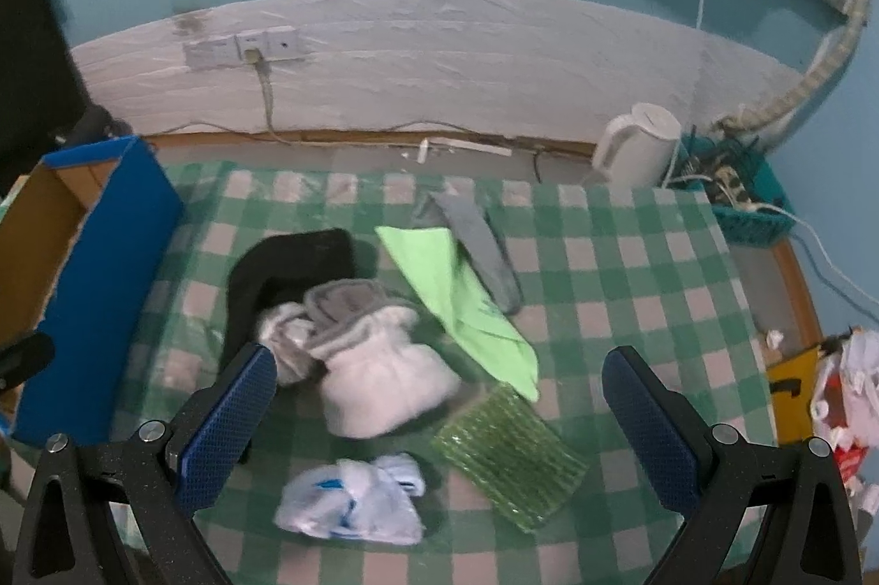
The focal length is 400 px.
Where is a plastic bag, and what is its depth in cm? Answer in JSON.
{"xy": [347, 500], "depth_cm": 20.4}
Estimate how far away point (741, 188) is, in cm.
81.5
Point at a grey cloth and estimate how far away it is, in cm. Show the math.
Pixel: (457, 213)
Endpoints: (425, 197), (519, 287)
Span in pixels = √((519 - 425)² + (287 - 197)²) = 130 px
Real span ≈ 11.9 cm
Distance = focal length × real span / span in pixels = 400 × 11.9 / 130 = 36.6 cm
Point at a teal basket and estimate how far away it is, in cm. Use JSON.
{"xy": [761, 230], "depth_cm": 76.7}
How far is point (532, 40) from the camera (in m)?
0.750
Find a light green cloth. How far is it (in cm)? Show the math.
Pixel: (425, 255)
Endpoints: (442, 324), (487, 293)
Span in pixels = √((487 - 442)² + (324 - 293)²) = 55 px
Real span ≈ 4.7 cm
Distance = focal length × real span / span in pixels = 400 × 4.7 / 55 = 34.2 cm
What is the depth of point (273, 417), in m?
0.271
